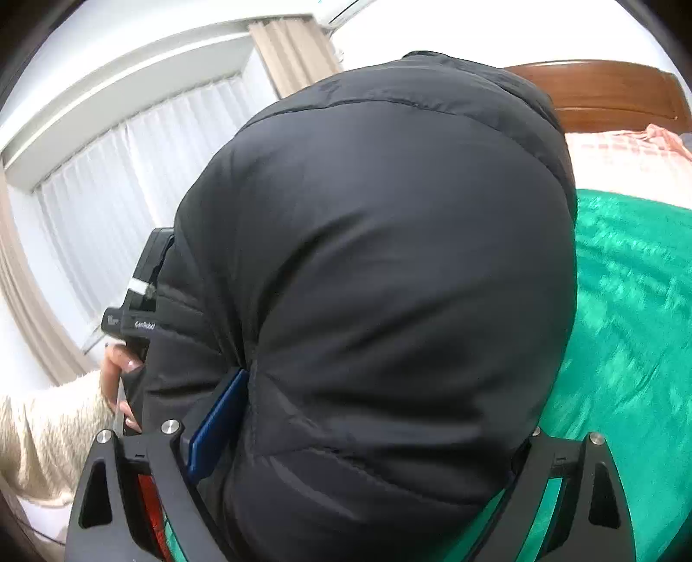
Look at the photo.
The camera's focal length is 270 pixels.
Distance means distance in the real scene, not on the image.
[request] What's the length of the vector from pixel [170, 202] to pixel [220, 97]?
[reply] About 1.04 metres.
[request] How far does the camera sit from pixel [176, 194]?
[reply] About 1.70 metres from the camera.
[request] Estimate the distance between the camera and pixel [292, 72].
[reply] 1.46 metres.
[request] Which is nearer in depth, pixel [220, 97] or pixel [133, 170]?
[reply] I'd say pixel [133, 170].
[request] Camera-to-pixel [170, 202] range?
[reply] Its depth is about 1.68 metres.
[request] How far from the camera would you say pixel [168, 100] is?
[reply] The depth is 1.37 metres.
